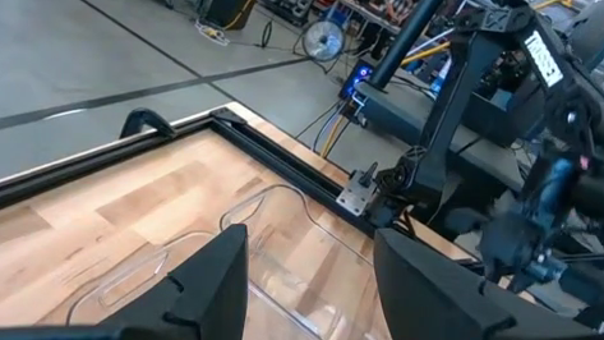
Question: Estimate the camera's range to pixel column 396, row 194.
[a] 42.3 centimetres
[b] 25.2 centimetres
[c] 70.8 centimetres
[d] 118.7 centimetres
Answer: c

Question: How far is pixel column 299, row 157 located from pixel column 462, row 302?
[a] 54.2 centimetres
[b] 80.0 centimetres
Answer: b

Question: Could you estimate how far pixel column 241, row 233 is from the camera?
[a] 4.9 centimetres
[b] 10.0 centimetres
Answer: b

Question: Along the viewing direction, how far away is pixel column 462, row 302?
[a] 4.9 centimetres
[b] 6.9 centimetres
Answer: b

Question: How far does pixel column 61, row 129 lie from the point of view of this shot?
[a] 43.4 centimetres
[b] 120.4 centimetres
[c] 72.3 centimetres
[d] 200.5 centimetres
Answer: d

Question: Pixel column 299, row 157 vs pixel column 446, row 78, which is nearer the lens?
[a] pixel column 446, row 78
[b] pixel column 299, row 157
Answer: a

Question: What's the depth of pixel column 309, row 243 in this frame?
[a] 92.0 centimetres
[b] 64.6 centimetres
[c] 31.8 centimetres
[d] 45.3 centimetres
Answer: b

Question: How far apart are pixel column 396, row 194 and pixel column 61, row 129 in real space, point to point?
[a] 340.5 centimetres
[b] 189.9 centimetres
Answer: b

